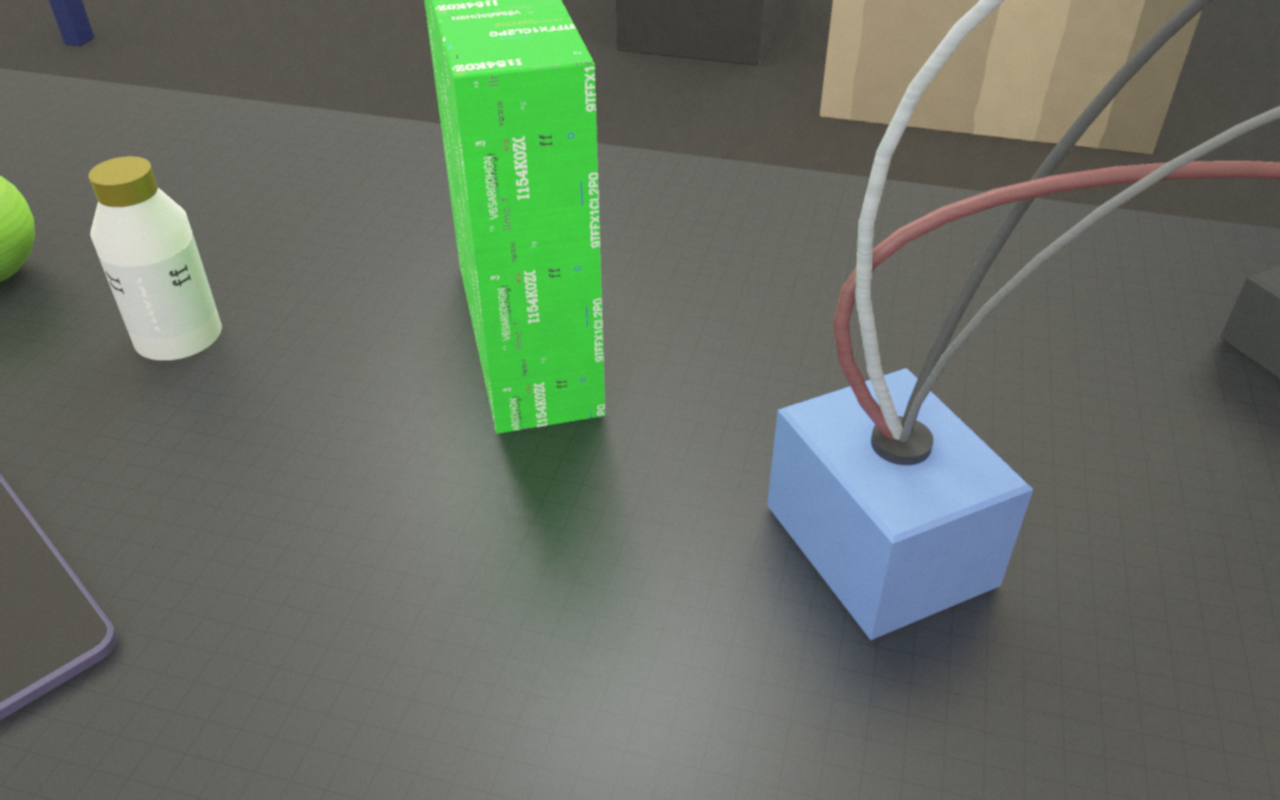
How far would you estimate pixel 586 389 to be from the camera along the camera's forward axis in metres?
0.549

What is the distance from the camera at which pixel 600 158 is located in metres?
0.779

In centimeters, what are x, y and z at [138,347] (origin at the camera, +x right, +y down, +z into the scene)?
(-28.2, -3.0, 60.1)

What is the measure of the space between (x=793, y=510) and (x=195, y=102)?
628 millimetres

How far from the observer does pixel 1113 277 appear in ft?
2.170

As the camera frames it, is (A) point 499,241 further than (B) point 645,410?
No

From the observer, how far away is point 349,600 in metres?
0.471

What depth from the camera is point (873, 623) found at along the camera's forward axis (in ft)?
1.463

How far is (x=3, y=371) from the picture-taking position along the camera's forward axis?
0.593 m

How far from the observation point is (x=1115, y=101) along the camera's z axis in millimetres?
2194

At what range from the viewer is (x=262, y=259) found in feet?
2.226

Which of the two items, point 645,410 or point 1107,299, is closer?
point 645,410

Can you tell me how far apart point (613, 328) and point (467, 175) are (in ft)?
0.606

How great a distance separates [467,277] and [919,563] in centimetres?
29.5

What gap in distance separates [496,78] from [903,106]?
6.40 inches

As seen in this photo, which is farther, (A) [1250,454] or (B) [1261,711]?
(A) [1250,454]

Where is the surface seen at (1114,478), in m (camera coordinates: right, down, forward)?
(0.235, 0.039, 0.528)
